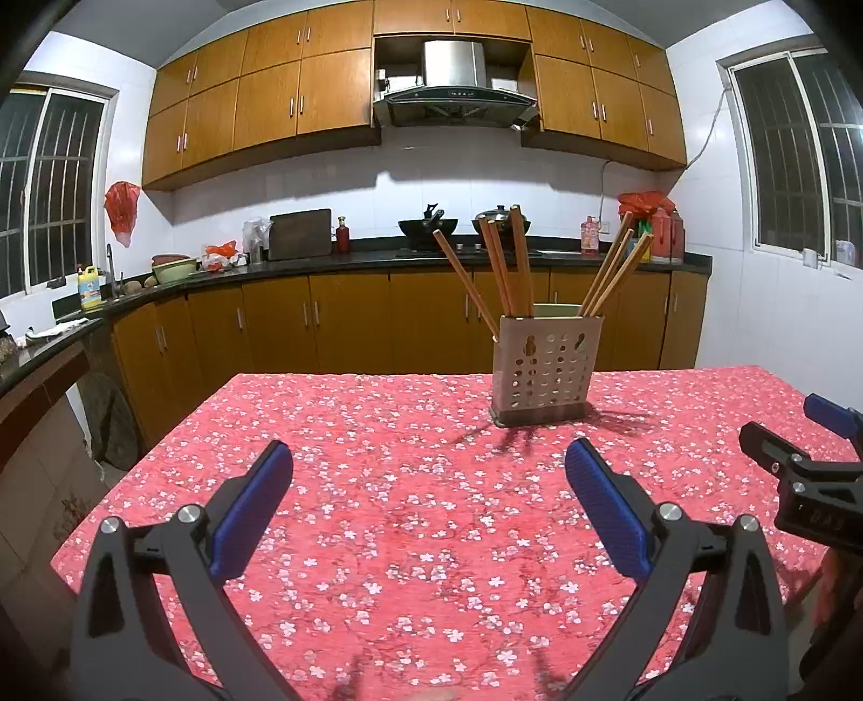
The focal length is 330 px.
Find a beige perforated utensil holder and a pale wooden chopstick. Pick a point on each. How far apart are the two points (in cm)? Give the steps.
Beige perforated utensil holder: at (546, 354), depth ≈ 37.7 cm
Pale wooden chopstick: at (492, 324), depth ≈ 38.9 cm
Gap across the image ≈ 7.3 cm
Depth gap = 38.9 - 37.7 = 1.2 cm
Distance = √(gap across the image² + depth gap²) = √(7.3² + 1.2²) = 7.4 cm
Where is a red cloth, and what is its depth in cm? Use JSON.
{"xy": [430, 548], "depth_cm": 23.5}
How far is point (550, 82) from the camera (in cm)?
131.3
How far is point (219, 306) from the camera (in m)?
1.47
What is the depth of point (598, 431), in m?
0.38
